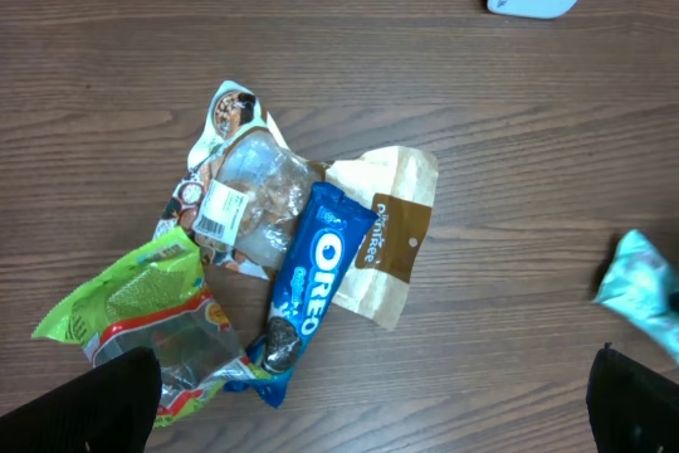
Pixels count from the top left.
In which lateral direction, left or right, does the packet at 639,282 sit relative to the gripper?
Confirmed: right.

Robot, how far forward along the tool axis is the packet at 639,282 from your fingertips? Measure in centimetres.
26.4 cm more.

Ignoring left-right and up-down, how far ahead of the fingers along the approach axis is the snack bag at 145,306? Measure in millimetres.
Roughly 180 mm.

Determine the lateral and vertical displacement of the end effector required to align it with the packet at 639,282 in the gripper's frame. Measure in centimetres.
To line the gripper up with the packet at 639,282 in its own frame, it should move 26.6 cm to the right and 15.1 cm down.

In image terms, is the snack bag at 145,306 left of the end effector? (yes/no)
yes

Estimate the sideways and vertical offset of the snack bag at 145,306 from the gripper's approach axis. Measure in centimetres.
It's 17.0 cm to the left and 11.8 cm down in the gripper's frame.

